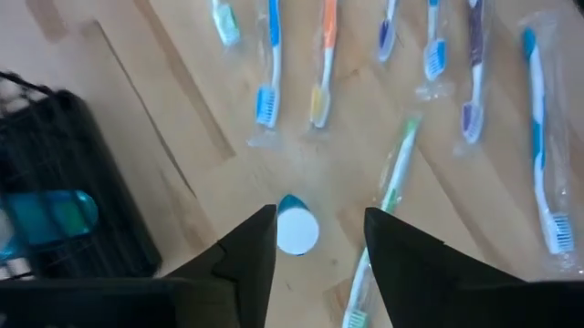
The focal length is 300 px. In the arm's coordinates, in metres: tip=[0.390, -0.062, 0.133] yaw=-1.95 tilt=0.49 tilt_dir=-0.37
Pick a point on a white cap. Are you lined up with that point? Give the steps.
White cap: pixel (298, 230)
Going straight down, the gripper lands at: (312, 215)
Error right in the image ≈ -0.008 m
Error up in the image ≈ -0.009 m
Image right, in the arm's axes = (cos(yaw), sin(yaw)) = (cos(-1.95), sin(-1.95)) = (-0.370, -0.929)
Image up, in the arm's axes = (-sin(yaw), cos(yaw)) = (0.929, -0.370)
Move = error right · image right + error up · image up = -0.008 · (-0.370, -0.929) + (-0.009) · (0.929, -0.370) = (-0.005, 0.011) m
Goal = tip + move = (0.390, -0.062) + (-0.005, 0.011) = (0.385, -0.051) m
Distance to move = √((-0.005)² + 0.011²) = 0.012 m
Lined up (within 0.02 m)? 0.012 < 0.02, so yes
